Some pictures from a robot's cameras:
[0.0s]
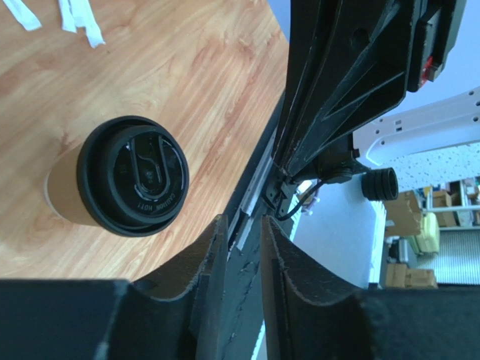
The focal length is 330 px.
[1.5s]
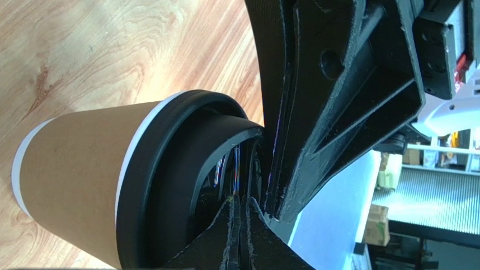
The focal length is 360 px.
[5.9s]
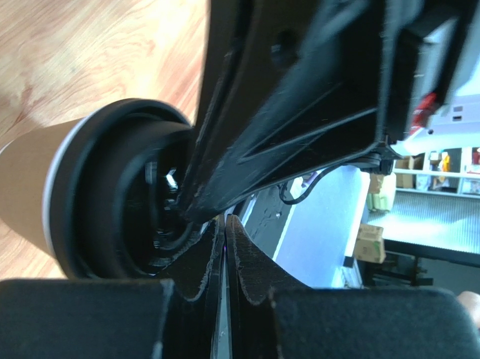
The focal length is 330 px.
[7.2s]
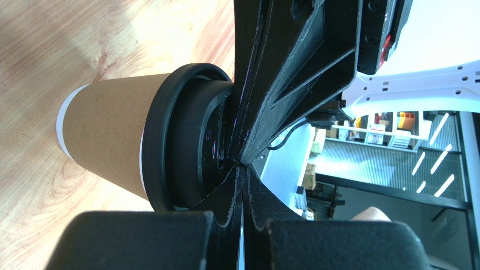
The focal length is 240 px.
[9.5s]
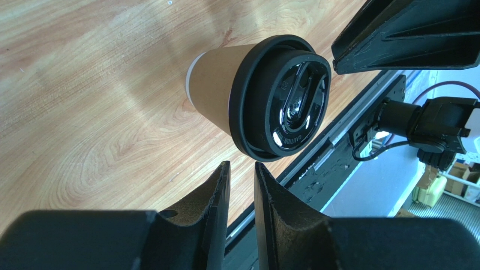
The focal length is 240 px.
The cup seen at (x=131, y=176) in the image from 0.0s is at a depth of 221mm.
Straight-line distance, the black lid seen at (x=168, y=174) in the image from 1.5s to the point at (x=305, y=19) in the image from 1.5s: 63mm.
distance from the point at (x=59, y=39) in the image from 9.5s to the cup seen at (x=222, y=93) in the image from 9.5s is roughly 111mm
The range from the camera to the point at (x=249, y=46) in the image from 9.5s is 166mm.
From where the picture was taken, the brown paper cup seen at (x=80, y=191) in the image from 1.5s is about 127mm away.
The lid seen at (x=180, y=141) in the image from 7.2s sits 105mm from the camera.
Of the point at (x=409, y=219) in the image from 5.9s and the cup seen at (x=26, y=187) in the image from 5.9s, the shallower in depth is the cup seen at (x=26, y=187) in the image from 5.9s.
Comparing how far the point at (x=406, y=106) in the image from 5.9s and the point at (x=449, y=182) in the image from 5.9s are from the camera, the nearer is the point at (x=406, y=106) in the image from 5.9s.
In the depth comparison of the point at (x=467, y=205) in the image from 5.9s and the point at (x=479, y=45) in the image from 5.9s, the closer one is the point at (x=479, y=45) in the image from 5.9s.
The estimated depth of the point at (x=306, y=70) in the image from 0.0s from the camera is 160mm.
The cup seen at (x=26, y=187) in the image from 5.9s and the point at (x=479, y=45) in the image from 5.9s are 159mm apart.
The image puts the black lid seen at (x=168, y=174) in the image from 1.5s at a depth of 116mm.
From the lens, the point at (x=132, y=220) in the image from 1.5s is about 110mm away.
